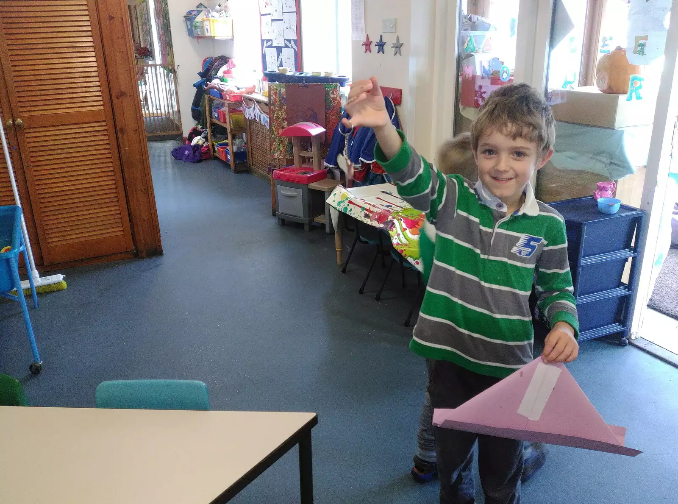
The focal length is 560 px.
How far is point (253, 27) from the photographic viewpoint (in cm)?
685

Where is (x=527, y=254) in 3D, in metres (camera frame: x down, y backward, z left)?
(0.01, -1.33, -0.45)

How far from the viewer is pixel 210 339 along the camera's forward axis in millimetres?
3029

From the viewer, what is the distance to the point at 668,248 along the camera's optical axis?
2.95 meters

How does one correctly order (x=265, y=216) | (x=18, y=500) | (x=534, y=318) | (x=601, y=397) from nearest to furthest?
(x=18, y=500)
(x=601, y=397)
(x=534, y=318)
(x=265, y=216)

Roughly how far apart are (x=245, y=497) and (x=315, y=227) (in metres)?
3.06

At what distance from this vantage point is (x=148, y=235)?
4223 mm

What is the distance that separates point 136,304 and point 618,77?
2.94 metres

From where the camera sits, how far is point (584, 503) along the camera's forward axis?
1894mm

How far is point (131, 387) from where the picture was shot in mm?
1394

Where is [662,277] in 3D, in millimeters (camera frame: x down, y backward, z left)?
(162, -3607, -2089)

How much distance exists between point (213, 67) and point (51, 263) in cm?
439

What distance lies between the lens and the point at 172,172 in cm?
684

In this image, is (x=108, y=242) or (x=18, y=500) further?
(x=108, y=242)

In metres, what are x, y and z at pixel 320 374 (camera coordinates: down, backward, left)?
(0.59, -2.67, 0.09)

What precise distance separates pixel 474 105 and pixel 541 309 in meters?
2.37

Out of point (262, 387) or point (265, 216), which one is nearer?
point (262, 387)

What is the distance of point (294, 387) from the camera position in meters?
2.58

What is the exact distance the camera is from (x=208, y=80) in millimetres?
7535

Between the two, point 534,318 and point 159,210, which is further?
point 159,210

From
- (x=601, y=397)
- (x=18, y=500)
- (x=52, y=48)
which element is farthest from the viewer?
(x=52, y=48)

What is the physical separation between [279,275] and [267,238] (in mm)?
804

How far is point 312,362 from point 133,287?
1.59 meters
